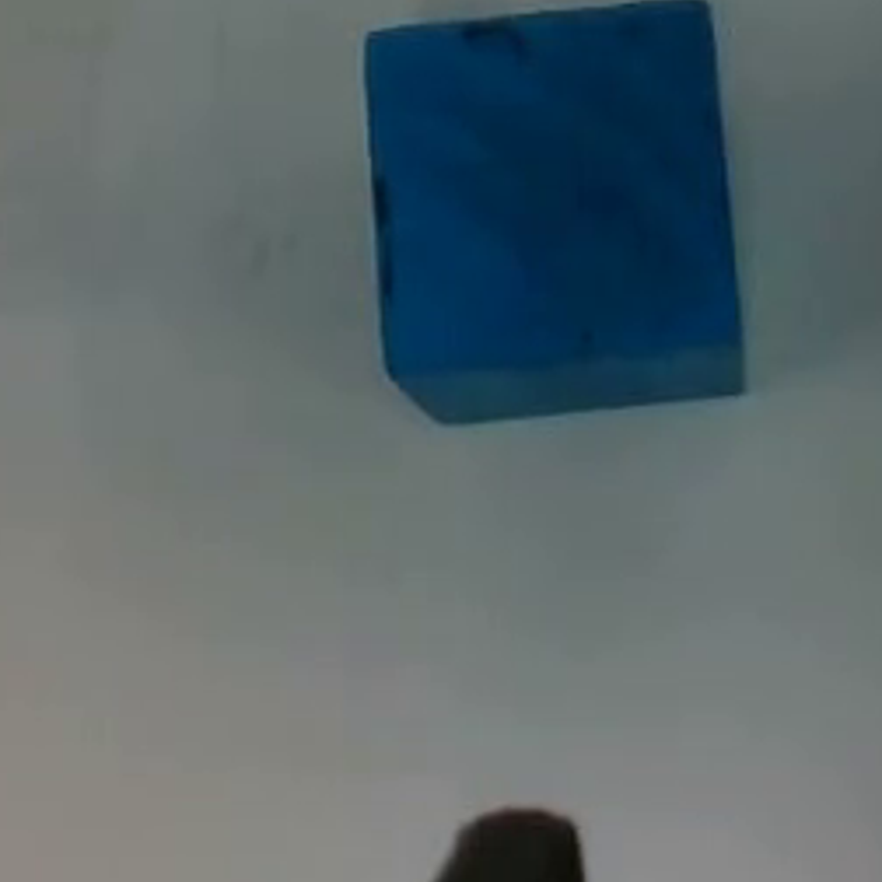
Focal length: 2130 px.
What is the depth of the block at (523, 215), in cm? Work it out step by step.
Physical size: about 4.9 cm
Endpoints: (375, 229), (727, 197)
Apparent size = sqrt((727 - 375)^2 + (229 - 197)^2) = 353 px
Distance = focal length * physical size / apparent size = 2130 * 4.9 / 353 = 29.6 cm
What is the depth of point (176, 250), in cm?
35.0
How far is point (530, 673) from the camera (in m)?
0.34
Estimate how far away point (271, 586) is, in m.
0.34
